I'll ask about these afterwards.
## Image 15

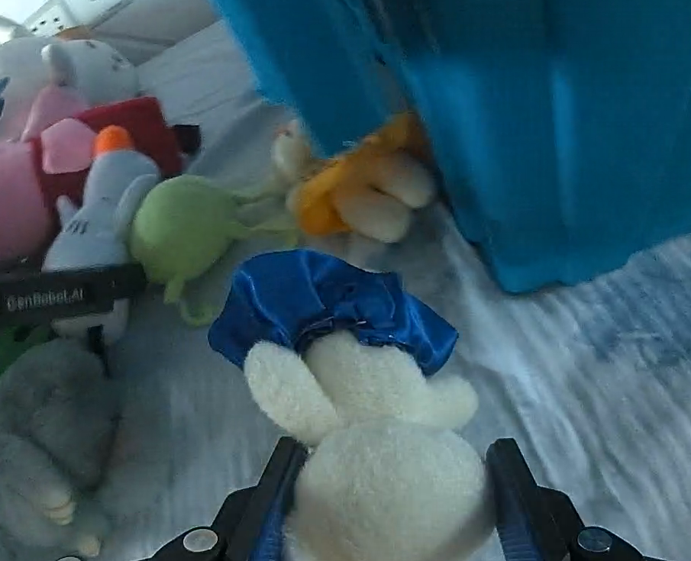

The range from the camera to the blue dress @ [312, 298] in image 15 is 12.7 cm.
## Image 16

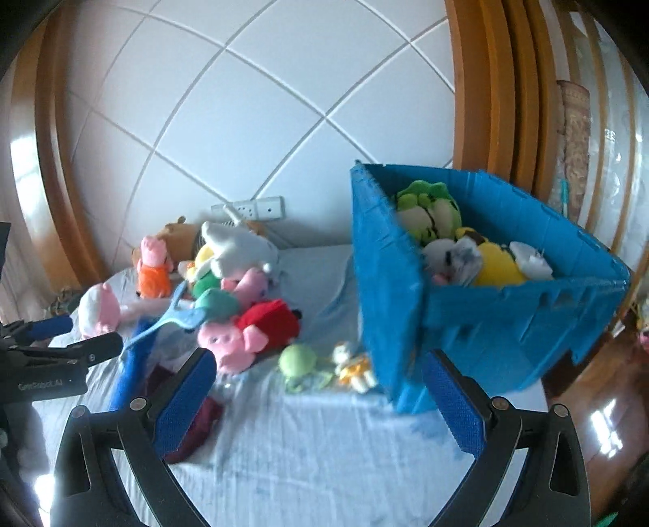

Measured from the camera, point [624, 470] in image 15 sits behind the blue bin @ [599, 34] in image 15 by 4.9 cm.
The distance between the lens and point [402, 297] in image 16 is 20.1 cm.
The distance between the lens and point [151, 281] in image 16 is 63.7 cm.
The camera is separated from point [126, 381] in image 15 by 24.1 cm.
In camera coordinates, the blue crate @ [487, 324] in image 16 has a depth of 18.9 cm.
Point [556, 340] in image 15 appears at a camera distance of 17.0 cm.
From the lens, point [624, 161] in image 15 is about 12.1 cm away.
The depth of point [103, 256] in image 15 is 23.4 cm.
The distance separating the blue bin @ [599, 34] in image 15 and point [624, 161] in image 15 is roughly 5.1 cm.
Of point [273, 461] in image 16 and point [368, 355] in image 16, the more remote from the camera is point [368, 355] in image 16.
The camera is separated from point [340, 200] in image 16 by 83.1 cm.
